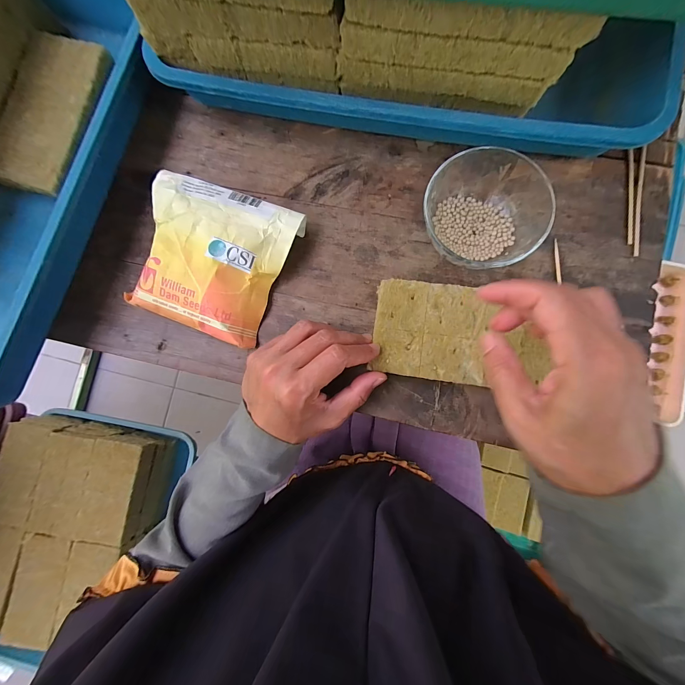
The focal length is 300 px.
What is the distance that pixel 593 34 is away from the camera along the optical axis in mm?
172

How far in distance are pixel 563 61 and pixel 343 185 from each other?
16.8 cm

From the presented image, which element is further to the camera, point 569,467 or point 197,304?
point 197,304

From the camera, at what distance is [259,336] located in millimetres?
268

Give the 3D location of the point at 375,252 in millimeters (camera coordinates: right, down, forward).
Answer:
(29, -81, 268)

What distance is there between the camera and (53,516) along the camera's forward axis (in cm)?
47.3

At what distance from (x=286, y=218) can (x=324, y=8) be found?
0.431 feet

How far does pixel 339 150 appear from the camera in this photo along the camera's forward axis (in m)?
0.279

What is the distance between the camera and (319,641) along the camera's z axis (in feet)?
0.579

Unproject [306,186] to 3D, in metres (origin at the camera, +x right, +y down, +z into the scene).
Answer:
(-0.034, -0.146, 0.279)

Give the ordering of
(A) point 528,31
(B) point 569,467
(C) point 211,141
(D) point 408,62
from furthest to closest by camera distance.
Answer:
1. (C) point 211,141
2. (D) point 408,62
3. (A) point 528,31
4. (B) point 569,467

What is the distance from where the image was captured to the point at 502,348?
0.177 m

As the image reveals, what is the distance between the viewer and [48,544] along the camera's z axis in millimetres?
473

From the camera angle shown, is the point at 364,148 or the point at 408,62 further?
the point at 364,148

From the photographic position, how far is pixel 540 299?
0.508 ft

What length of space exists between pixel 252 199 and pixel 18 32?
27.1cm

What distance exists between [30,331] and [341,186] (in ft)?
0.963

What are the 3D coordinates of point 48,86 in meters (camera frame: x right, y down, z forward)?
(-0.274, -0.240, 0.278)

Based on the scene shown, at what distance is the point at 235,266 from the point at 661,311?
1.048 meters

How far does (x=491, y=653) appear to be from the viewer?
176 millimetres

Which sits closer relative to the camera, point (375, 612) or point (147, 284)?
point (375, 612)

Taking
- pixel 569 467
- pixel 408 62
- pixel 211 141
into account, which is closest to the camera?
pixel 569 467

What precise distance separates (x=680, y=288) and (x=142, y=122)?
3.685 feet
